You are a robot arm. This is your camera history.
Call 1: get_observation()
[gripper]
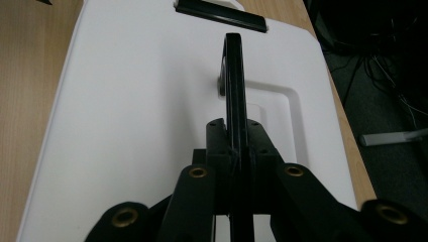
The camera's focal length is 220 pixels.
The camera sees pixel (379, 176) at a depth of 1.2 m.
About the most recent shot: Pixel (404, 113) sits 1.5 m from the camera.
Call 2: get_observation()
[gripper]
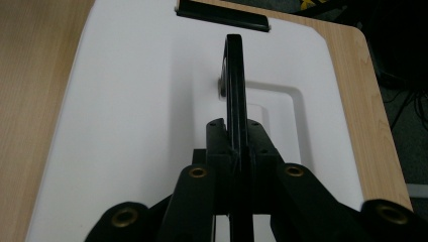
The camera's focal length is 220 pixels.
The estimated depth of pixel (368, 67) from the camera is 0.4 m.
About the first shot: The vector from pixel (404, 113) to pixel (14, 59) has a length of 2.0 m.
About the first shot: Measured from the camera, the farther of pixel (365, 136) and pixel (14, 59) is pixel (365, 136).
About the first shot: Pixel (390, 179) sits 1.3 m from the camera.
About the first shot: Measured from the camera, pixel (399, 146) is 1.3 m away.
